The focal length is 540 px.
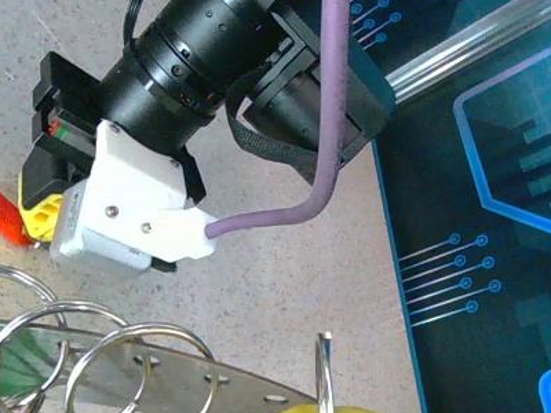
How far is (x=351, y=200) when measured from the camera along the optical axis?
77.2cm

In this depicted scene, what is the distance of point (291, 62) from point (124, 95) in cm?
8.8

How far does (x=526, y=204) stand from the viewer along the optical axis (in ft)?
2.416

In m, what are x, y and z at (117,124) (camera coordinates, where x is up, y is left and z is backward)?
(0.042, 0.081, -0.291)

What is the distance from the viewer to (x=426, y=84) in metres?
0.945

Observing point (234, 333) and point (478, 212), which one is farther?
point (478, 212)

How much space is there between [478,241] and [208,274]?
45.8 cm

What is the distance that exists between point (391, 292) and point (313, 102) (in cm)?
52.5

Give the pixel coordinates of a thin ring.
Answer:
(323,380)

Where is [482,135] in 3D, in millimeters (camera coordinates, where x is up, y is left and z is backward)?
(112, -328, -832)

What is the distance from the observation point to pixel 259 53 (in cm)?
27.8

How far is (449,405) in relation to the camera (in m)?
0.697

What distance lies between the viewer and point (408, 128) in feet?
3.087

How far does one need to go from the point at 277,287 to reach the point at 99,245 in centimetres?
30.6

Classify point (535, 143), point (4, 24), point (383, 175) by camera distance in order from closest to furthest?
point (4, 24), point (535, 143), point (383, 175)

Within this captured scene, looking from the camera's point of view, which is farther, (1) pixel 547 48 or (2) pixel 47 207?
(1) pixel 547 48

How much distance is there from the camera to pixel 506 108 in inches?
32.42

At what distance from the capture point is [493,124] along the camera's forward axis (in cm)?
82.6
